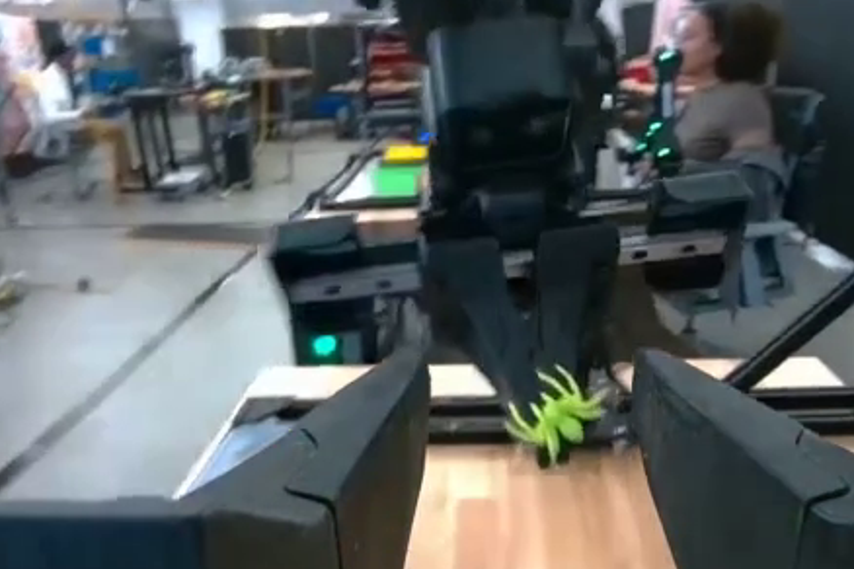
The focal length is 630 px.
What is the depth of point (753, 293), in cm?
208.9
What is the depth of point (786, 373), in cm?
80.5
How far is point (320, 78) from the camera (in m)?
5.634
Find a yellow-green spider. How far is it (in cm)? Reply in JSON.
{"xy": [564, 410], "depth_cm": 20.2}
